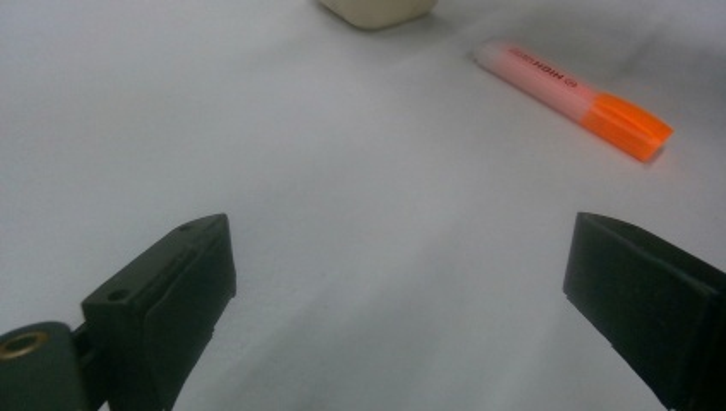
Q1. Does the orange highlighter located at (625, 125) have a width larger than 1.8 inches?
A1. no

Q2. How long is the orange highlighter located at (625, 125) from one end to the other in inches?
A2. 4.6 inches

